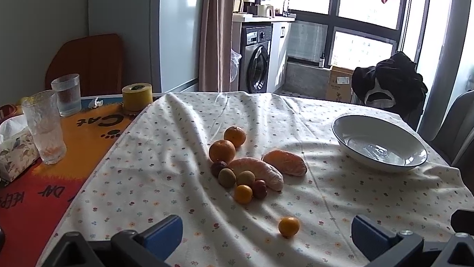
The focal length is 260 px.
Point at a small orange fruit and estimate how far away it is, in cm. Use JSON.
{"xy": [222, 150], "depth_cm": 39.8}
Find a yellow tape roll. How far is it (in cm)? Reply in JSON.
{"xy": [137, 94], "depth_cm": 55.7}
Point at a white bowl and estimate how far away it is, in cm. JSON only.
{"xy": [373, 141], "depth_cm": 53.3}
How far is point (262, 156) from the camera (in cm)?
44.4
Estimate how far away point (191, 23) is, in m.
1.126
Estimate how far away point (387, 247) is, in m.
0.093
